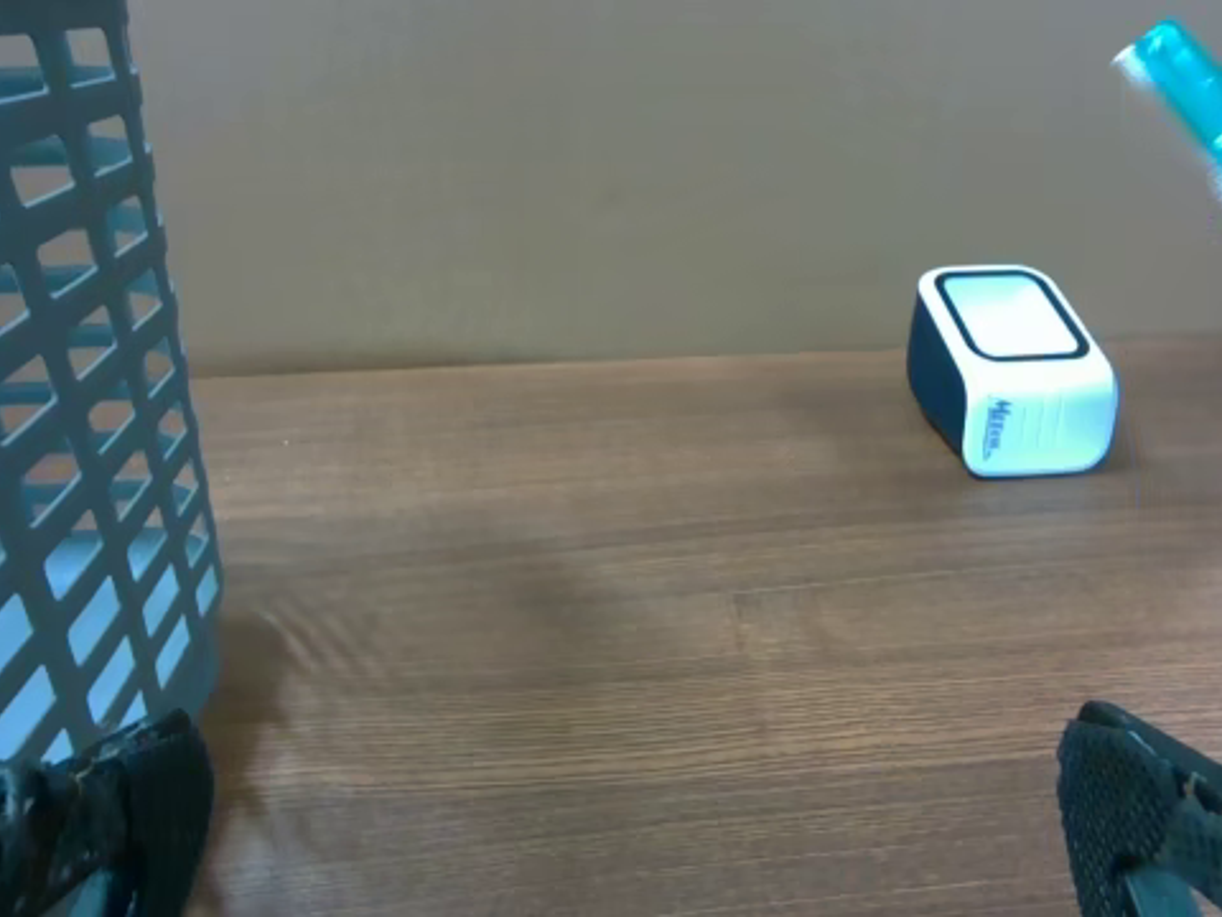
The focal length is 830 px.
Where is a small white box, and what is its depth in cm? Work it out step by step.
Pixel: (1011, 380)
Edges: (910, 370), (1111, 370)
Span in pixels = 1111 - 910 = 201 px
Actual span ~ 11.5 cm
Distance from the camera = focal length * actual span / span in pixels = 830 * 11.5 / 201 = 47.5 cm
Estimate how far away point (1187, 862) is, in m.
0.070
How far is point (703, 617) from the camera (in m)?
0.373
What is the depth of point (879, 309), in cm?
63.0
